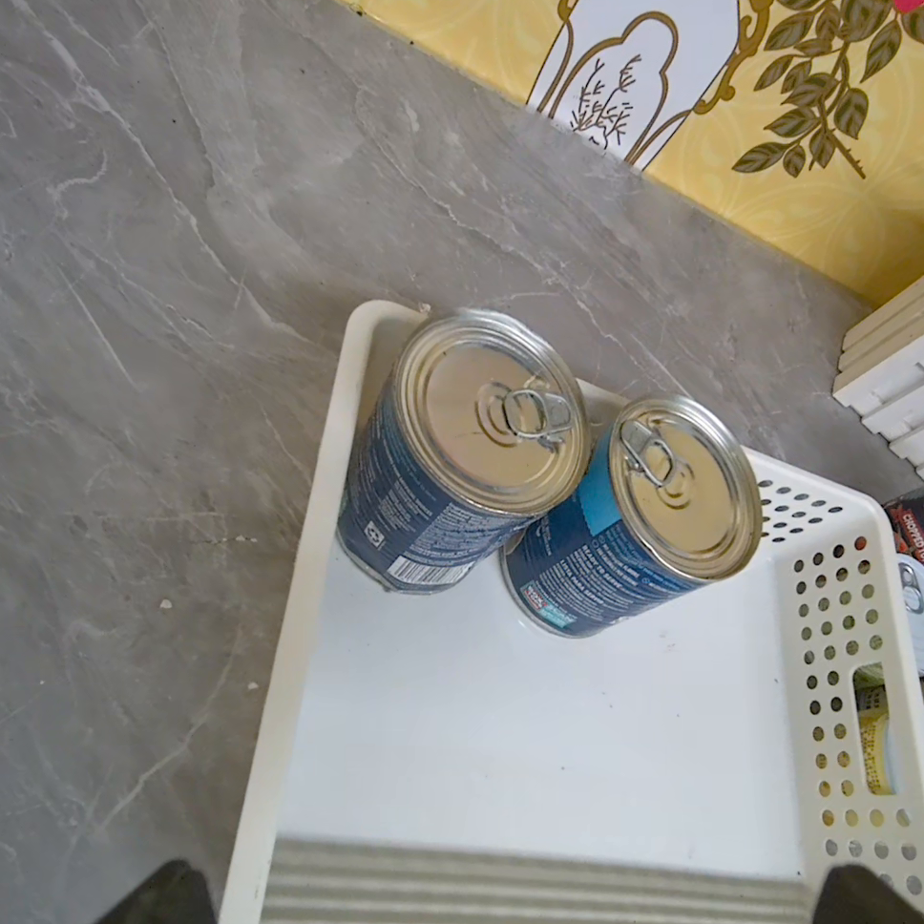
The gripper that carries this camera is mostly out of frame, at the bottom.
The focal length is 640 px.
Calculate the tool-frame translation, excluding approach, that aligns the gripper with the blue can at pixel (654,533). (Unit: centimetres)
Right: 6.5 centimetres, then down: 3.3 centimetres
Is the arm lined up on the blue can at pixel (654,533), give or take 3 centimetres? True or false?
False
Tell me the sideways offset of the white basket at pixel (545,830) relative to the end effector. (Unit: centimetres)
Right: 2.2 centimetres
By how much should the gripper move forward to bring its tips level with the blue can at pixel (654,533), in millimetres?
Approx. 181 millimetres
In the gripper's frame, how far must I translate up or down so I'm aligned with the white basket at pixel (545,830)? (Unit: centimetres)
Down: 18.1 centimetres
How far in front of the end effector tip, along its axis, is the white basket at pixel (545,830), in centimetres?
Approx. 16.3 centimetres
